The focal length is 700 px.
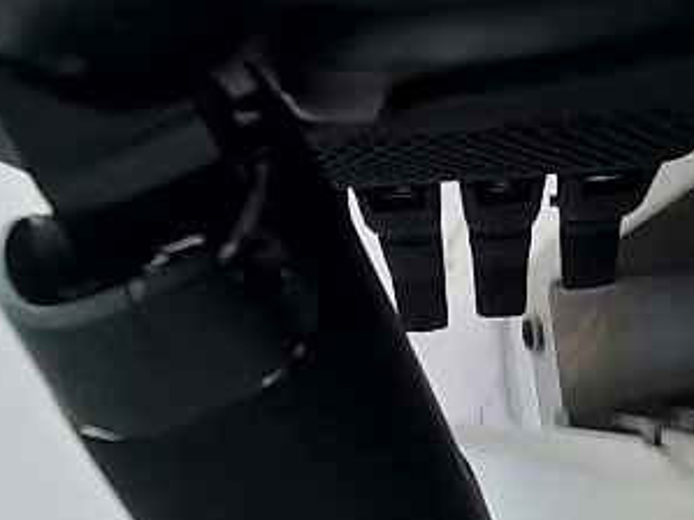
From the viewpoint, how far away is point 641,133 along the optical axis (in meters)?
0.07

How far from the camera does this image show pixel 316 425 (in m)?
0.06

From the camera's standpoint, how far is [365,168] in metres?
0.09

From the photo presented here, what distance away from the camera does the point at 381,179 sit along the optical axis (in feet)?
0.30

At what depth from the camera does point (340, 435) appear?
0.199 feet

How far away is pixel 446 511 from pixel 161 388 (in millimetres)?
29

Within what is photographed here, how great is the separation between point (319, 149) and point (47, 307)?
34 mm

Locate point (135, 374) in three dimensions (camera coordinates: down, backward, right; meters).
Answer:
(0.009, -0.057, -0.017)

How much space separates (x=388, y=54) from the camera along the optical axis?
5.5 centimetres

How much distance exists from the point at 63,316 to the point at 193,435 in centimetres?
1.3

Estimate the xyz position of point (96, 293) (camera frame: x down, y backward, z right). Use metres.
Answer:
(0.003, -0.058, -0.020)

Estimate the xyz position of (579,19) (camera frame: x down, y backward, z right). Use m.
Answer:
(-0.017, -0.053, 0.017)

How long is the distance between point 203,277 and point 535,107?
0.03 metres

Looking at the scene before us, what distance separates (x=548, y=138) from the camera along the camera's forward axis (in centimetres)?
7.8

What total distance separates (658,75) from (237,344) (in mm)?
40

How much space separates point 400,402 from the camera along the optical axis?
0.211ft

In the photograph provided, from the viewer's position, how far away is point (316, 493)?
6.1cm

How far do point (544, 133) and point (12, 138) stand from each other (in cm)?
4.9
